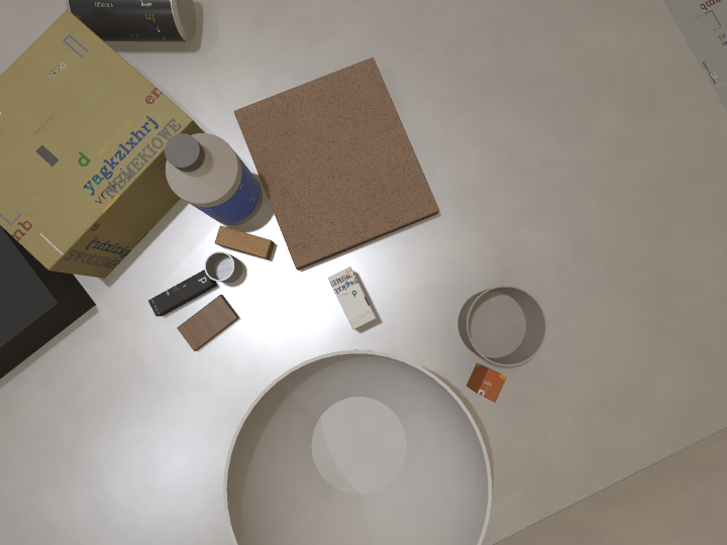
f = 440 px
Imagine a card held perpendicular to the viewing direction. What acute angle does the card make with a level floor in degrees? 6 deg.
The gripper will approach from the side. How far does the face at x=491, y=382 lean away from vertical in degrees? 90 deg.
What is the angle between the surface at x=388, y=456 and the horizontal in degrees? 0 deg.
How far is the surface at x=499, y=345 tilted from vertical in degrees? 90 deg.
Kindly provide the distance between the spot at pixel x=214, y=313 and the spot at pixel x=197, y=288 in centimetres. 3.4 centimeters.
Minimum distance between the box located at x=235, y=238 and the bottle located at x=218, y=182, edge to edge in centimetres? 0.5 centimeters.
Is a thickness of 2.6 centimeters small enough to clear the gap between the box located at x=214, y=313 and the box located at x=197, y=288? No.
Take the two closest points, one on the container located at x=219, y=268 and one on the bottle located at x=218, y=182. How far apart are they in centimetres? 3.6 centimeters.
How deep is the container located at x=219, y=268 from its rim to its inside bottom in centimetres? 2.6 centimeters.
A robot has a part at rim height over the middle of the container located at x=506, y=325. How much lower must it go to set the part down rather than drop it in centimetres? 4.9 centimeters.
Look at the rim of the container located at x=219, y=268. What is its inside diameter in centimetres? 3.0 centimeters.
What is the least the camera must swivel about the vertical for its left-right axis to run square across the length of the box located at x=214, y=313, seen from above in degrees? 52 deg.
